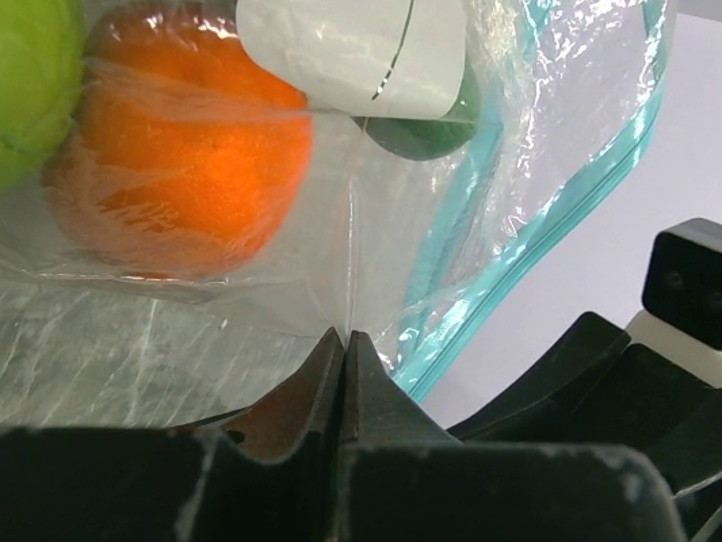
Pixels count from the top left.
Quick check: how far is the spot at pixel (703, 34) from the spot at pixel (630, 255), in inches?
Straight-line distance, the spot at pixel (703, 34) to the spot at pixel (630, 255): 13.9 inches.
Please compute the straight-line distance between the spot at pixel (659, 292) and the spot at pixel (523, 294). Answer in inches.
In the real scene, the spot at pixel (659, 292) and the spot at pixel (523, 294) are separated by 22.8 inches, point to point.
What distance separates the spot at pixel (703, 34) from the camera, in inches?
The image puts the spot at pixel (703, 34) at a depth of 30.7 inches.
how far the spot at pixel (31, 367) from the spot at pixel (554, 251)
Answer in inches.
Measured point to point, the spot at pixel (31, 367) and the spot at pixel (554, 251) are 28.1 inches apart.
